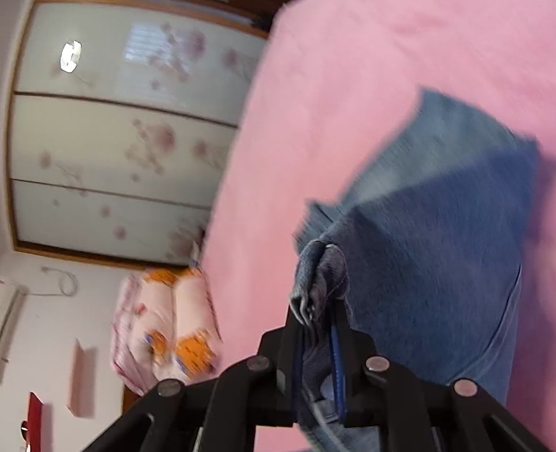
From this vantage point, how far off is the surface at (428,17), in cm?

34.3 centimetres

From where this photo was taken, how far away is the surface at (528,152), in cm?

19.3 centimetres

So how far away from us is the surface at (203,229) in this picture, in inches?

96.2 inches

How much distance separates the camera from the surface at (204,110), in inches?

76.7 inches

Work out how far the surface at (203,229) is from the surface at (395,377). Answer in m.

2.470 metres

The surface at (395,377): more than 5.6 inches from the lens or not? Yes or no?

no

